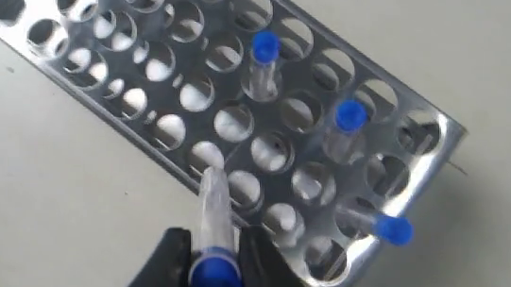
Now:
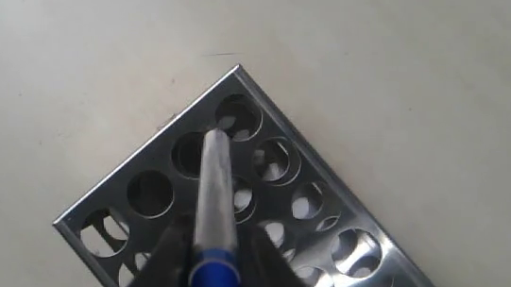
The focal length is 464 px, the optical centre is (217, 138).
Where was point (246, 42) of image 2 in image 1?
out of view
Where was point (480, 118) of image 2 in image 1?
out of view
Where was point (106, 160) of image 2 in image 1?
out of view
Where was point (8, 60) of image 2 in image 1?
out of view
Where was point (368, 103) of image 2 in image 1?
out of view
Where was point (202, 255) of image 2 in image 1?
on the gripper
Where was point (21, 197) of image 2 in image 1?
out of view
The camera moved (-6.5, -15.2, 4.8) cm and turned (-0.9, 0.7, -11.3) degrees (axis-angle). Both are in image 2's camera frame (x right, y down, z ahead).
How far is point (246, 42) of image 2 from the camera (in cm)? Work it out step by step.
Match in image 1: out of view, so can't triangulate
Estimated depth ~ 29.3 cm
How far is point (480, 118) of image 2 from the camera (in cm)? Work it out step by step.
Match in image 1: out of view, so can't triangulate
Estimated depth ~ 28.5 cm
